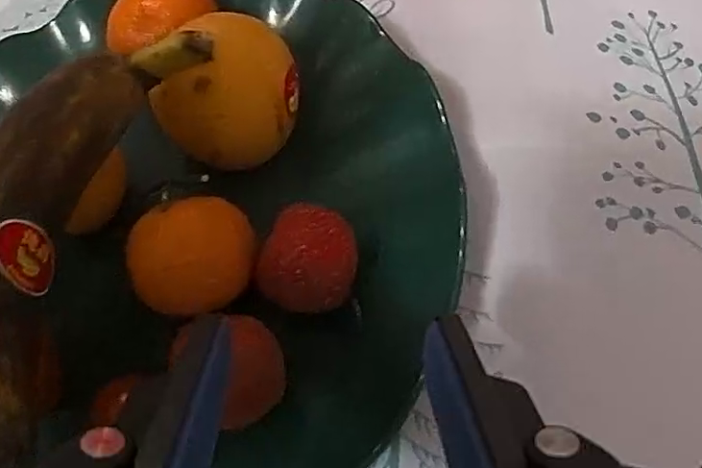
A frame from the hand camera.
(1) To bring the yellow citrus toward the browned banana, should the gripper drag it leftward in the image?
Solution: Yes
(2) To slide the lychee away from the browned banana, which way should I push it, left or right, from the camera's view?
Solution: Right
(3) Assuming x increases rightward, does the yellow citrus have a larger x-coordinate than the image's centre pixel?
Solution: No
